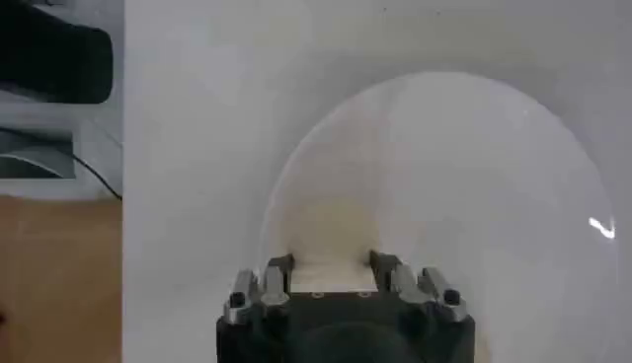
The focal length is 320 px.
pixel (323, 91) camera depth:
27.1 cm
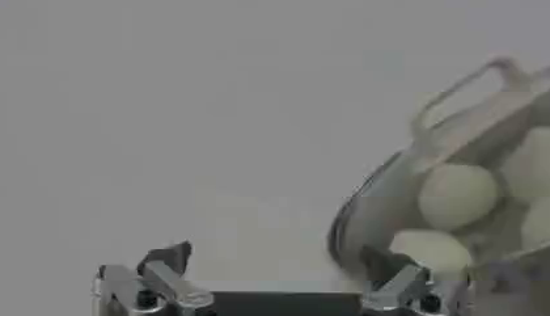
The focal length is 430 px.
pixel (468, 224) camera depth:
40.5 cm
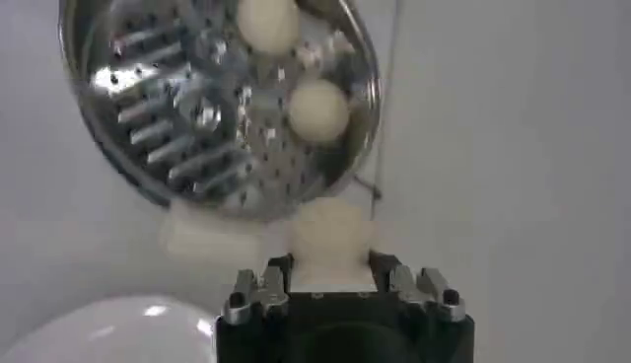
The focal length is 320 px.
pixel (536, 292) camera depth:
62.1 cm
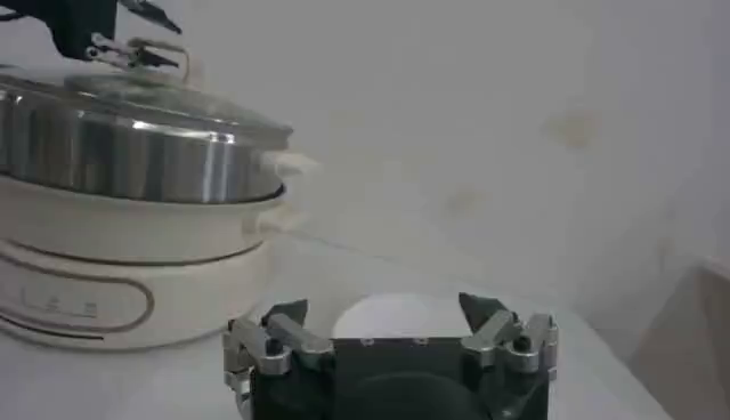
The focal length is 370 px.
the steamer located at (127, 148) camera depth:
28.2 cm
